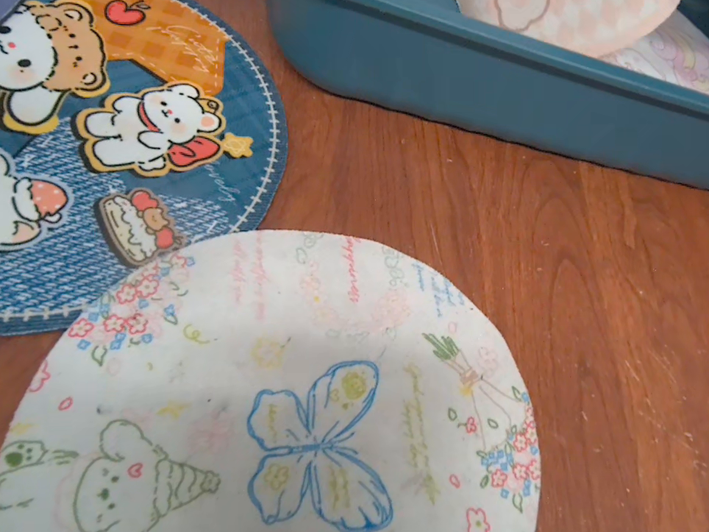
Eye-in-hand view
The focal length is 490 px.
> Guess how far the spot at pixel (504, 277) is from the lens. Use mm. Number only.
228
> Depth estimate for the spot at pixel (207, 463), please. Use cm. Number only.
18.2
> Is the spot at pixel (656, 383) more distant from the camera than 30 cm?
no
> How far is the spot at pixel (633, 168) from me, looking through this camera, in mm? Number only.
263
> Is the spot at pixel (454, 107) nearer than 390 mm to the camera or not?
yes
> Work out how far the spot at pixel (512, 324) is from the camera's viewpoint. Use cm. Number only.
21.8
